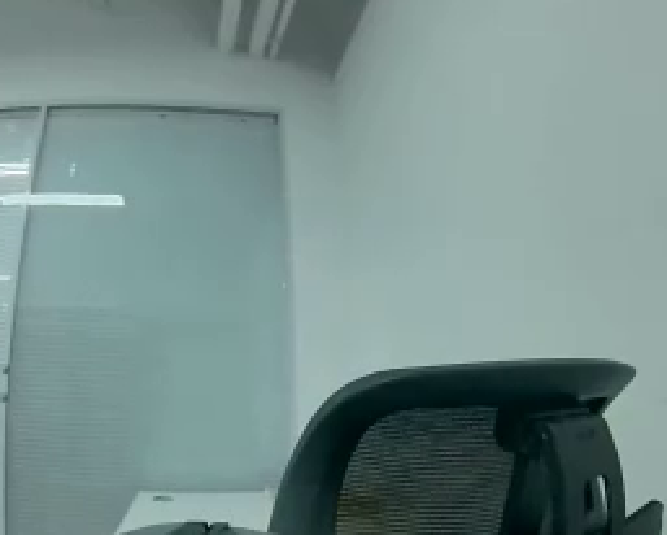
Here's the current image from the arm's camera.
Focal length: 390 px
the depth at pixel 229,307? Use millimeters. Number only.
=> 1431
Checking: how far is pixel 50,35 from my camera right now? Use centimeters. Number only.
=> 146.8
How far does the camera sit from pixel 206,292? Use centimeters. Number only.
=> 141.3
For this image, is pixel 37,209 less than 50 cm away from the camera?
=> no
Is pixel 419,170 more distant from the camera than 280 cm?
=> no
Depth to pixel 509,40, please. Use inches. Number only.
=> 34.3
